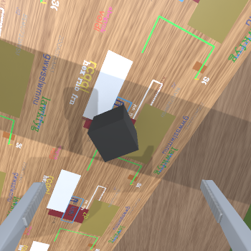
How far away does the block at (113, 133) sit from the point where this was shot? I need it in centimetres. Use a full sentence.
From the lens, the block at (113, 133) is about 16.5cm away.
For the log: distance between the block at (113, 133) and the spot at (247, 39)? I need it in centimetres. Use a full sentence.
A string stretched from the block at (113, 133) to the spot at (247, 39) would measure 15.7cm.
Please tell me the depth of the spot at (67, 137) as seen from the camera. I need it in centimetres. Use a full sentence.
From where the picture was taken, the spot at (67, 137) is about 21.0cm away.
Ranking the spot at (1, 36) and the spot at (174, 239) by distance from the camera, which comes out farther? Use a full sentence.
Of the spot at (1, 36) and the spot at (174, 239), the more remote from the camera is the spot at (174, 239).
Quick one: depth of the spot at (196, 101)? I need it in centimetres. Use a full sentence.
The camera depth at the spot at (196, 101) is 18.8cm.
Distance between the spot at (3, 159) and the spot at (1, 36) please
I need it in centimetres. Use a full sentence.
In the real scene, the spot at (3, 159) and the spot at (1, 36) are separated by 14.4cm, point to point.
